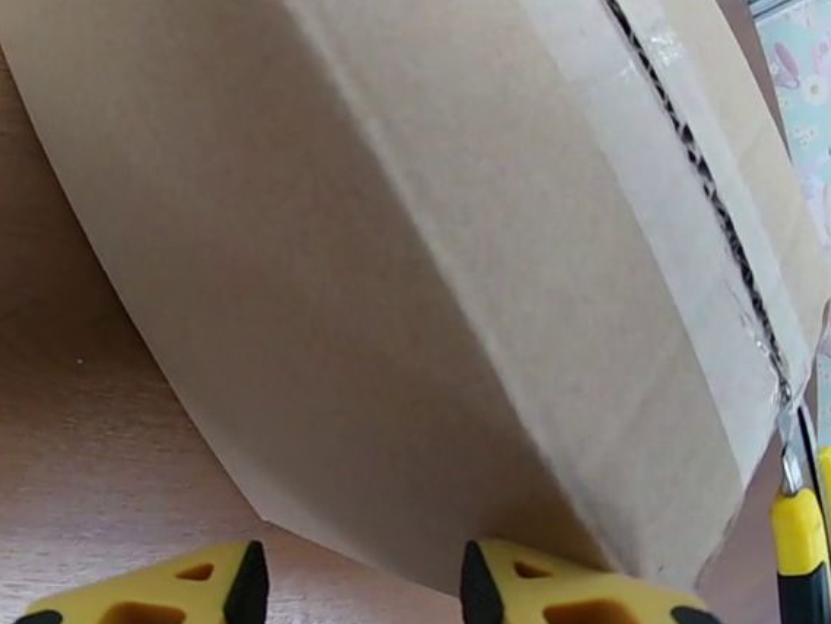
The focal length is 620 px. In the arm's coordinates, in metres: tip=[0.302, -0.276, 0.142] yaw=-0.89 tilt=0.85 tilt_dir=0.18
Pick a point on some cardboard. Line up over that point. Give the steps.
Cardboard: at (383, 184)
Spot straight below the gripper: (193, 467)
Offset right in the picture ≈ -0.021 m (as if seen from straight overhead; perspective puts the point's pixel right of the landing spot)
Offset up in the picture ≈ 0.048 m
Picture right, in the arm's axes = (cos(yaw), sin(yaw)) = (cos(-0.89), sin(-0.89)) = (0.629, -0.777)
Picture up, in the arm's axes = (-sin(yaw), cos(yaw)) = (0.777, 0.629)
Move = offset right · picture right + offset up · picture up = -0.021 · (0.629, -0.777) + 0.048 · (0.777, 0.629) = (0.024, 0.047) m
Goal = tip + move = (0.302, -0.276) + (0.024, 0.047) = (0.326, -0.229) m
Length of the move = √(0.024² + 0.047²) = 0.053 m
Lined up to begin with (within 0.02 m)? 0.053 ≥ 0.02, so no
